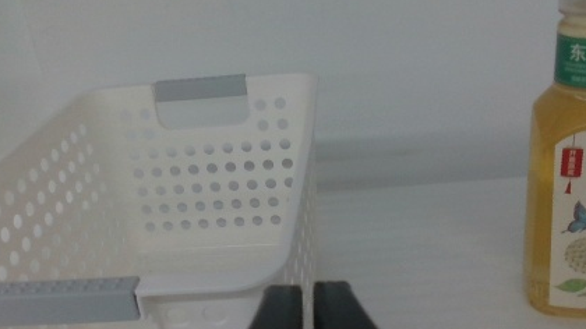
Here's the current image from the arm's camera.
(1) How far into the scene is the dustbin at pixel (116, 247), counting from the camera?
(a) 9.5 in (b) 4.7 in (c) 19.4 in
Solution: (c) 19.4 in
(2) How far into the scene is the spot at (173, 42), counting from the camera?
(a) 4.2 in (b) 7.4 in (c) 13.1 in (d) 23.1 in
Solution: (d) 23.1 in
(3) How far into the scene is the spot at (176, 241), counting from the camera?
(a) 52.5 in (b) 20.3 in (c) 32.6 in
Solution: (b) 20.3 in
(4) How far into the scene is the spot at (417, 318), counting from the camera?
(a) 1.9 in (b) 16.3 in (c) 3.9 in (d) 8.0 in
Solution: (b) 16.3 in
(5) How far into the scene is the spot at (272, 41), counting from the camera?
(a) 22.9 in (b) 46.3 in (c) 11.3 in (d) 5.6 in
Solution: (a) 22.9 in
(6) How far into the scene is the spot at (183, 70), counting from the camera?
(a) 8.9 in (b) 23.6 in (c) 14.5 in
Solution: (b) 23.6 in
